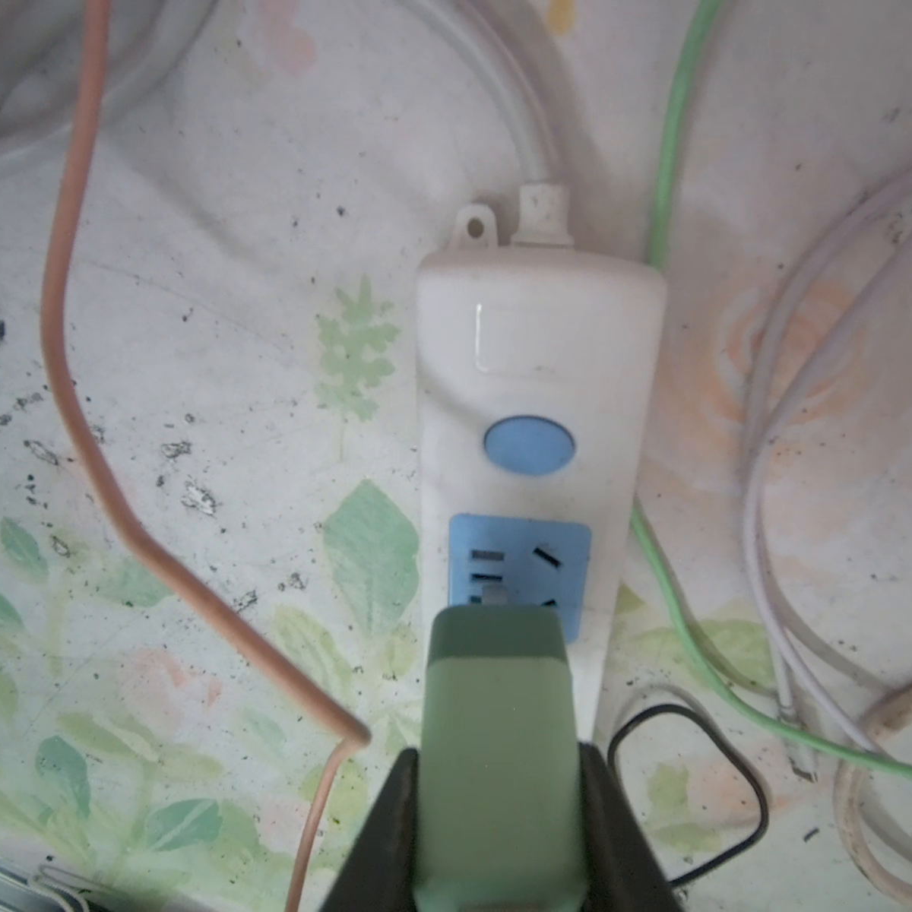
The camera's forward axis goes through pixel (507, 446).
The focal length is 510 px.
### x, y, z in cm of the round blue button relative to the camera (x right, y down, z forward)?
(0.7, -0.7, 11.3)

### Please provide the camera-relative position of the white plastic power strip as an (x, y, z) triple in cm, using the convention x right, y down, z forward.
(0.7, -2.4, 10.5)

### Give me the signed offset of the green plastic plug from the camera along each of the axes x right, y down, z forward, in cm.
(0.0, 3.6, 8.5)

